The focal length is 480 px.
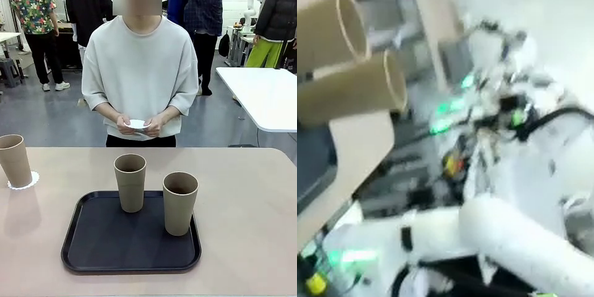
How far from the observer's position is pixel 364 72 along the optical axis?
64.5 cm

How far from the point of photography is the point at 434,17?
8.021 feet

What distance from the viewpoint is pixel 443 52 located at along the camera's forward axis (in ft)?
7.947

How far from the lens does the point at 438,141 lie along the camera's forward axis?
2.485m

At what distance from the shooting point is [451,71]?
2484mm

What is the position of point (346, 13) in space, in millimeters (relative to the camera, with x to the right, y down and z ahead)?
(-121, -169, 576)

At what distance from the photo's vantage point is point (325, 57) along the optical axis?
0.531 metres

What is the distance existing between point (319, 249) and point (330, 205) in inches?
10.57

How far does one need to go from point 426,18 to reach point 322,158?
1.668 meters

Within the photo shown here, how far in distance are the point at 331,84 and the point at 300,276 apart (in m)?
0.403

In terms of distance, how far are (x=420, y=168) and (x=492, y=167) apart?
436 mm

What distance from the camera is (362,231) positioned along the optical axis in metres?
1.061

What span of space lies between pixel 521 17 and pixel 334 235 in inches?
182.80

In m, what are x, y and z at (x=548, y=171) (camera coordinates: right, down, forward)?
(0.577, 0.127, 2.638)

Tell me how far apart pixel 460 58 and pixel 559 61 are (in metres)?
2.944

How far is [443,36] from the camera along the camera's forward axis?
2490 mm

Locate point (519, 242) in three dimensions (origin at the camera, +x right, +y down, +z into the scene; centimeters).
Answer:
(15.2, 18.7, 94.7)

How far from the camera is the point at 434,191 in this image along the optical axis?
2.482 m
